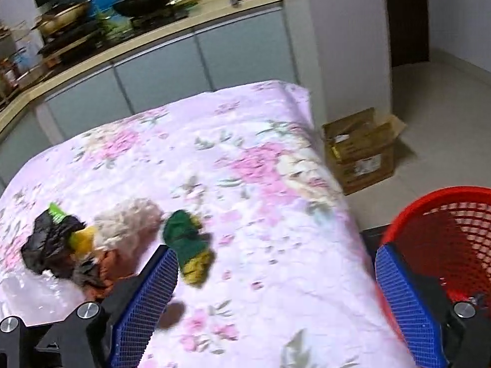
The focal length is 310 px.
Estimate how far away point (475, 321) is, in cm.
6.4
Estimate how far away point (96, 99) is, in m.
1.12
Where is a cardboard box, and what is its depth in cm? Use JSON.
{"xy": [360, 159], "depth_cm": 116.8}
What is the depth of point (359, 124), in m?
1.22
